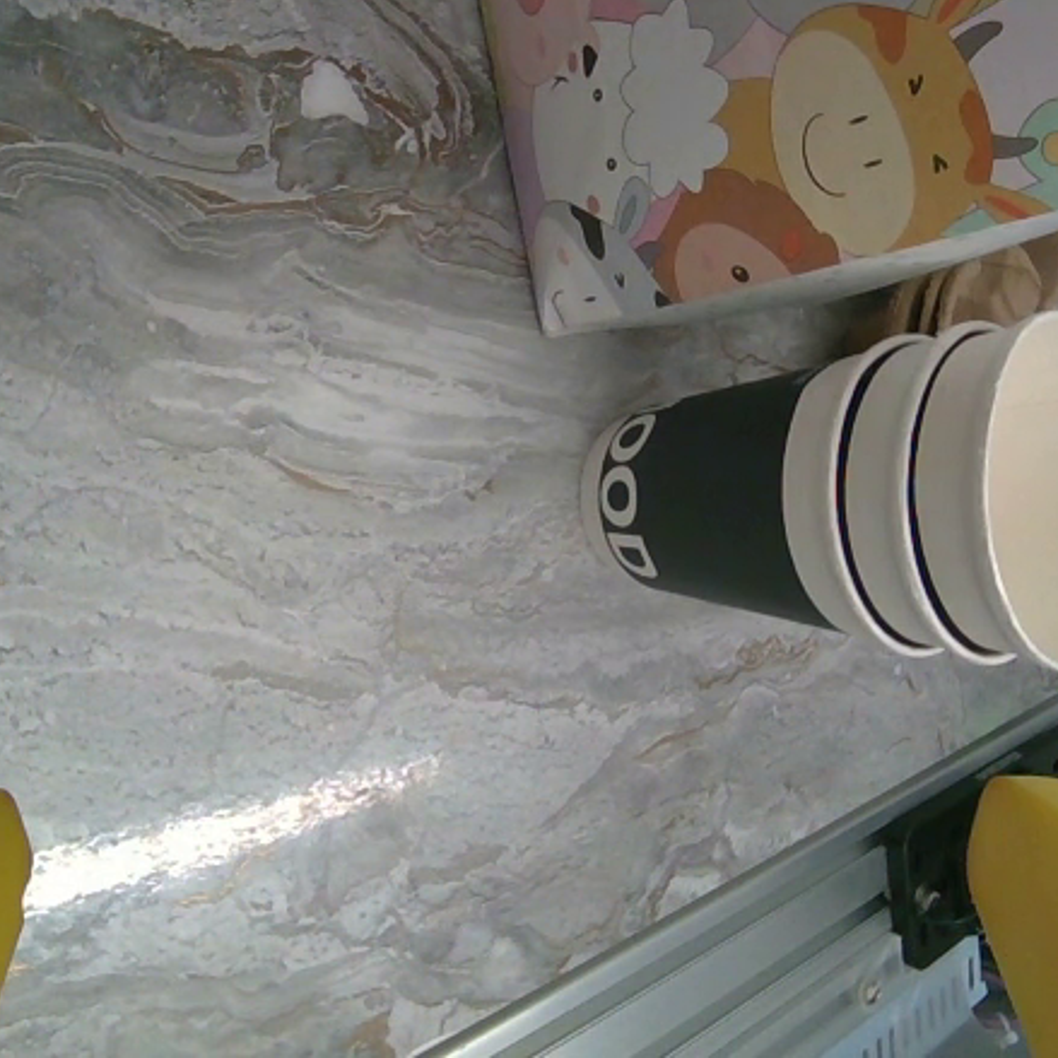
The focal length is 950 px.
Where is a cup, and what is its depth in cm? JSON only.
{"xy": [1027, 466], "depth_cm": 24.1}
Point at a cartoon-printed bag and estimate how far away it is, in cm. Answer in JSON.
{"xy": [760, 95], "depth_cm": 21.5}
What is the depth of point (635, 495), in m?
0.304
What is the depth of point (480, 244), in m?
0.307
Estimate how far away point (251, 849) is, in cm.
25.9
